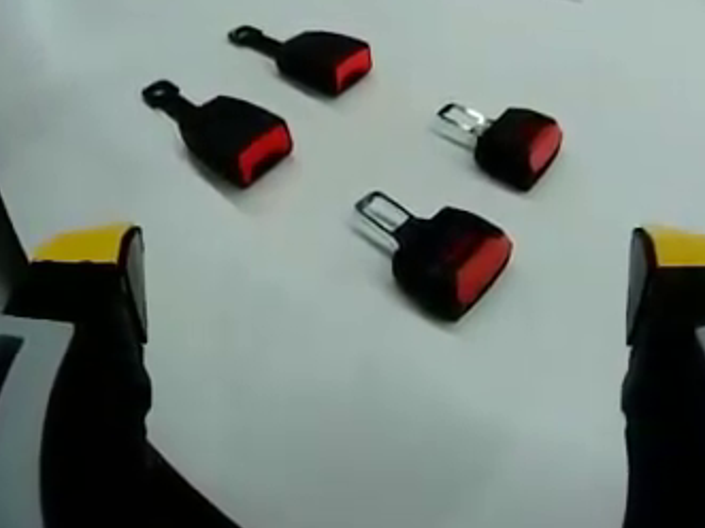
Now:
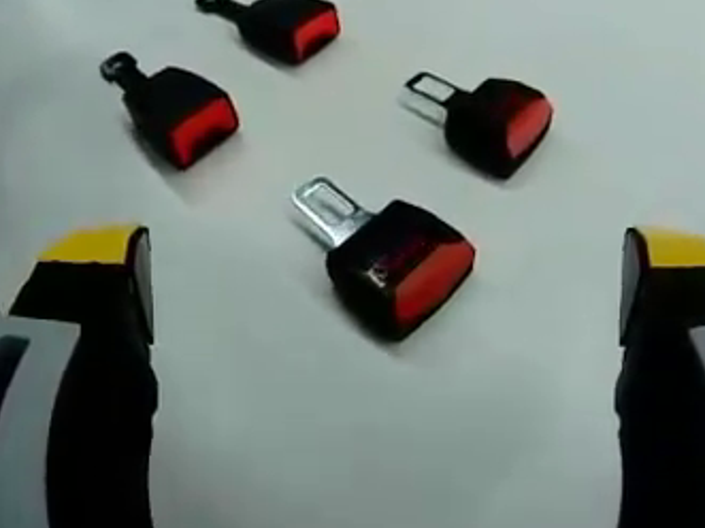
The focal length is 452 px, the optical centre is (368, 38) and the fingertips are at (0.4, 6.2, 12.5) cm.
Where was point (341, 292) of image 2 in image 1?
[403, 284]
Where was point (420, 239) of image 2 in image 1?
[471, 237]
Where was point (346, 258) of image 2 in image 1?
[408, 255]
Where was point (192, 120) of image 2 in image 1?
[255, 144]
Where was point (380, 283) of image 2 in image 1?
[441, 273]
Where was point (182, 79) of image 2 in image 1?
[237, 107]
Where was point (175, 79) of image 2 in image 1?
[230, 107]
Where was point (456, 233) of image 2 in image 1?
[500, 231]
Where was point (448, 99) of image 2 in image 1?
[474, 126]
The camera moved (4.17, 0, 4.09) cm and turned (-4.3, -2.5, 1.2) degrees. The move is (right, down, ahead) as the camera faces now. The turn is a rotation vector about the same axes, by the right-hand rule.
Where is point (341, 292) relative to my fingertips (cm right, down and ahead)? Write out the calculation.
In image 1: (403, 284)
Lens distortion: too large to triangulate
Depth ≈ 17.1 cm
Right of the camera ≈ -1.1 cm
Down from the camera ≈ 10.9 cm
From the fingertips = (right, down, depth) - fingertips = (-1.1, 10.9, 17.1) - (0.4, 6.2, 12.5) = (-1.5, 4.7, 4.6) cm
Would closing now pinch that exact spot? no
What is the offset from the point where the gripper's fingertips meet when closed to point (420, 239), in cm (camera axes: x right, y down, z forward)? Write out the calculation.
In image 1: (471, 237)
Lens distortion: too large to triangulate
Depth ≈ 16.9 cm
Right of the camera ≈ 2.1 cm
Down from the camera ≈ 8.1 cm
From the fingertips = (right, down, depth) - fingertips = (2.1, 8.1, 16.9) - (0.4, 6.2, 12.5) = (1.7, 1.9, 4.4) cm
Would closing now pinch that exact spot? no
